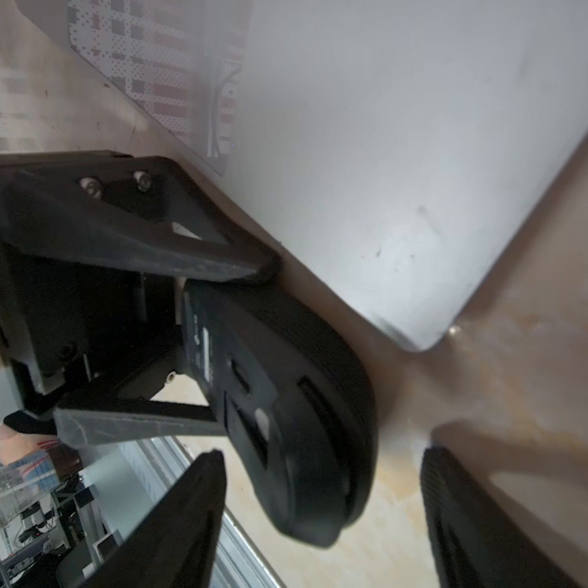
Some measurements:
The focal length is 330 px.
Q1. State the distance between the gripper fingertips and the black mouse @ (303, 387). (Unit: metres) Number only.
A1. 0.031

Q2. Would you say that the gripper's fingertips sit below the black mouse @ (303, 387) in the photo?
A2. yes

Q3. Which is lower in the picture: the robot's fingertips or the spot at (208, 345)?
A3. the robot's fingertips

